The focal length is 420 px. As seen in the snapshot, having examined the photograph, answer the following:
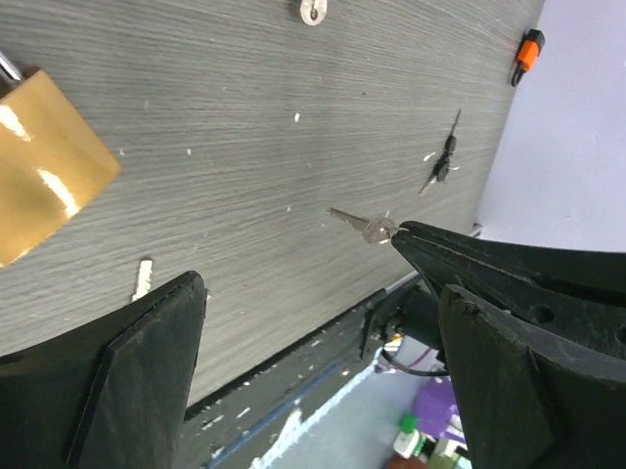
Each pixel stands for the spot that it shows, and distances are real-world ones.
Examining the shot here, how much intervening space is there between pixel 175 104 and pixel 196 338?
113 millimetres

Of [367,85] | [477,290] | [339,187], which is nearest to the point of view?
[477,290]

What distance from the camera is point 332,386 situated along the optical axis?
0.457 meters

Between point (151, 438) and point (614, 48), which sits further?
point (614, 48)

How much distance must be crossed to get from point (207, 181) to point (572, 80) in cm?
64.0

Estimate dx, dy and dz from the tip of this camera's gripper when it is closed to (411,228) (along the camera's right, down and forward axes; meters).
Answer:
(0.048, -0.022, 0.073)

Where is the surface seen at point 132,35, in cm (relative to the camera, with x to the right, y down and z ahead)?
(-7.2, -7.9, 17.1)

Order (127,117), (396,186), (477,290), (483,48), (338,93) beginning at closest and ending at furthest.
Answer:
(127,117), (477,290), (338,93), (396,186), (483,48)

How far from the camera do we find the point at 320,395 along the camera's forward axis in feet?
1.454

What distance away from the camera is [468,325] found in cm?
11.6

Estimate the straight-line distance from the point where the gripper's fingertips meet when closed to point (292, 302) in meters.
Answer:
0.195

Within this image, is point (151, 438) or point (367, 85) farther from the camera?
point (367, 85)

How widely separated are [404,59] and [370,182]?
10.5 centimetres

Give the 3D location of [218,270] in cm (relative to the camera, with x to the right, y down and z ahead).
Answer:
(-5.7, 2.2, 26.0)

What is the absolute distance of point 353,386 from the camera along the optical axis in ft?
1.693

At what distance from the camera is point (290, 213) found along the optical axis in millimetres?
295

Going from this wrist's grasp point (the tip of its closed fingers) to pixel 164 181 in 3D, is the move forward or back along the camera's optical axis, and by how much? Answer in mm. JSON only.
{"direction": "forward", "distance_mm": 58}

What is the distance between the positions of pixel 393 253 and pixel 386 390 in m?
0.272

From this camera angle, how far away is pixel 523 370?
83mm

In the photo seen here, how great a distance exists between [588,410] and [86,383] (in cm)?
8.4

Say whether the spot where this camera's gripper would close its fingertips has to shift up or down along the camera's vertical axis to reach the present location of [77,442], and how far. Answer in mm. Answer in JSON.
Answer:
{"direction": "down", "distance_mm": 17}

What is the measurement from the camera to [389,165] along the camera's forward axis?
1.279 ft

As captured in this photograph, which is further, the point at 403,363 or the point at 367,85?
the point at 403,363

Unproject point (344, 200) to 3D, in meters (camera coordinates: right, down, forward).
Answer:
(0.027, -0.028, 0.348)

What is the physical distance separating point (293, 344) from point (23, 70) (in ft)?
0.941

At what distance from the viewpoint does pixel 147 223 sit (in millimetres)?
208

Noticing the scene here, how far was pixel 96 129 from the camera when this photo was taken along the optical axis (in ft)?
0.571
